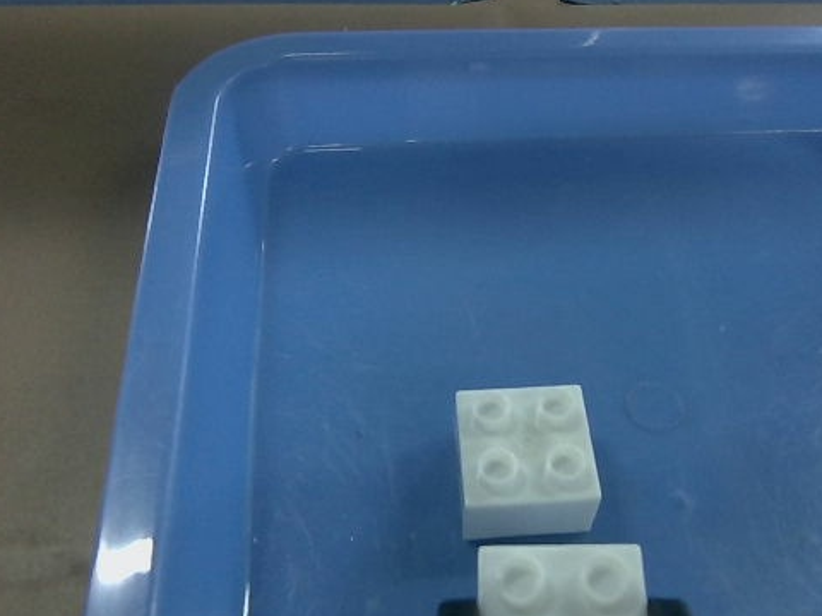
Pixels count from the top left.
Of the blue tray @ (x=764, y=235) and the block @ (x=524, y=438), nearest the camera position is the block.
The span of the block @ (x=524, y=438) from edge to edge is 3 centimetres.
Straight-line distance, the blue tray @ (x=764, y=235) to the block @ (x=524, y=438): 13 centimetres.
